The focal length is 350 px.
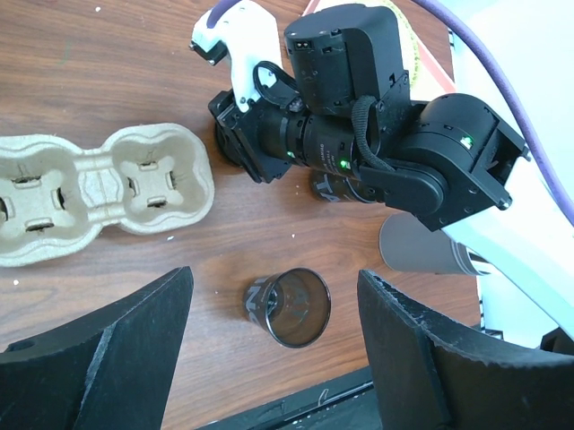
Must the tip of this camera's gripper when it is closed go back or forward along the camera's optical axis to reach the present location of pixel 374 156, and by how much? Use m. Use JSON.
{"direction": "forward", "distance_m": 0.086}

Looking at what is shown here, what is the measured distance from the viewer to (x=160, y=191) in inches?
15.10

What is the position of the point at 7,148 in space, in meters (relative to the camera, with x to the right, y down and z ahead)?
(-0.230, -0.056, 0.278)

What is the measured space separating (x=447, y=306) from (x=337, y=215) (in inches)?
12.97

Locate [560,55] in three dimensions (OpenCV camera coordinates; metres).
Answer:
(0.524, -0.318, 0.676)

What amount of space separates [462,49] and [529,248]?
0.792 meters

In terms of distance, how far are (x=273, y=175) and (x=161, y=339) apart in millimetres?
254

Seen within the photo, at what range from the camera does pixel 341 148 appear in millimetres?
259

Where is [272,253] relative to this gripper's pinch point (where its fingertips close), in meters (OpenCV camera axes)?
(-0.021, 0.026, 0.340)

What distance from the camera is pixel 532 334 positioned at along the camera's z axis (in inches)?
28.86

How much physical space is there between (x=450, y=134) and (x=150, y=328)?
7.90 inches

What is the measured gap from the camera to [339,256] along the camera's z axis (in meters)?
0.553

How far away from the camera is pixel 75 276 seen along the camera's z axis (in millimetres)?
360

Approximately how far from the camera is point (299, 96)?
1.012 feet

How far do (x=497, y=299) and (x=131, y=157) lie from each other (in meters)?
0.802

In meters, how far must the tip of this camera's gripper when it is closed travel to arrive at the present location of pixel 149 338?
0.058

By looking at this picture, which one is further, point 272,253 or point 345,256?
point 345,256

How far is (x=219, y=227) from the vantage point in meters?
0.450

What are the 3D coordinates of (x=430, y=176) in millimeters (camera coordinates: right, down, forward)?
(84, -25, 214)

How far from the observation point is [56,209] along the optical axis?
0.329 metres

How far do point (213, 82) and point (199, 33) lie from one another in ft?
0.674

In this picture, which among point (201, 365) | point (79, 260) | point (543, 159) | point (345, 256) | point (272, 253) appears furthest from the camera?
point (345, 256)

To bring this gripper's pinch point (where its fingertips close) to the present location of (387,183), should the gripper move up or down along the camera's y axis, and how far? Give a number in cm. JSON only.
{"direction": "up", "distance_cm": 4.7}

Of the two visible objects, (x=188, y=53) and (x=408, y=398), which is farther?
(x=188, y=53)

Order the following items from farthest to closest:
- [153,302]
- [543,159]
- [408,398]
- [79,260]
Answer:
1. [79,260]
2. [543,159]
3. [153,302]
4. [408,398]

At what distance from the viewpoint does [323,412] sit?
1.673 ft

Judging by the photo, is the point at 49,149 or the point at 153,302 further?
the point at 49,149
